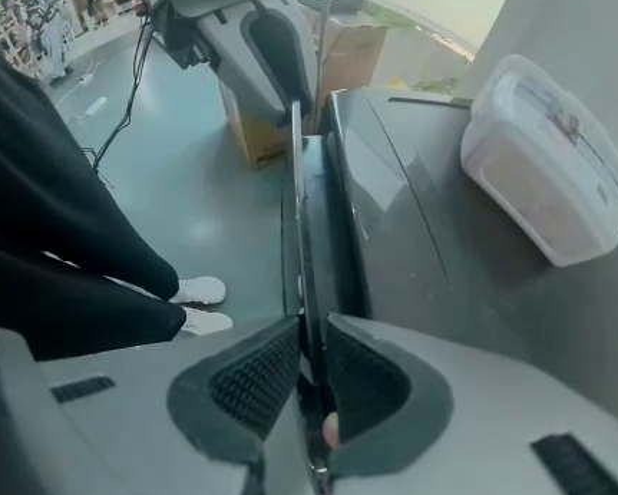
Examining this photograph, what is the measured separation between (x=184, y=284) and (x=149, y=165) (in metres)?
0.81

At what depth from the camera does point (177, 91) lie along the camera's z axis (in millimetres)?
1273

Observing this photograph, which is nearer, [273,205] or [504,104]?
[504,104]

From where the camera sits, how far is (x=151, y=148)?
1096 mm

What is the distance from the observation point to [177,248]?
36.72 inches

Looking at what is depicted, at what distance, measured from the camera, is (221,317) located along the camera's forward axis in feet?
2.76

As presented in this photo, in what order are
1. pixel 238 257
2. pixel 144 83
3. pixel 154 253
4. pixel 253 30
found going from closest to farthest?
pixel 253 30, pixel 154 253, pixel 238 257, pixel 144 83

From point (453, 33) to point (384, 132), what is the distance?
46.03 inches

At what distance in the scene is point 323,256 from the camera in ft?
0.44

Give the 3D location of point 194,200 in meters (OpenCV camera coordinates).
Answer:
(-0.585, -0.226, 1.010)

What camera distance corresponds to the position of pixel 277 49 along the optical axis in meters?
0.14

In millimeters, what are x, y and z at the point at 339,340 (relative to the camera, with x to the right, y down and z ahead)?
(14, 43, 98)

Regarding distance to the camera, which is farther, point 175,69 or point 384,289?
point 175,69

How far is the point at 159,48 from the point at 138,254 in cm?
277.6

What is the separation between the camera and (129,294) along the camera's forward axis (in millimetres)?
450

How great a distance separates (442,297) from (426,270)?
0.02m

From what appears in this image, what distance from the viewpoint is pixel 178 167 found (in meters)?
1.06

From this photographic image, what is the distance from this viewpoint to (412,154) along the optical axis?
137 millimetres

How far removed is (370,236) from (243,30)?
168 mm

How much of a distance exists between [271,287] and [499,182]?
88.7cm

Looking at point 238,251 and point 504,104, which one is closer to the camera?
point 504,104

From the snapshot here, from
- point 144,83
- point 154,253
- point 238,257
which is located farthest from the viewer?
point 144,83

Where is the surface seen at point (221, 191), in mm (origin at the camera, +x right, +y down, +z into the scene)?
(-448, -275, 1034)
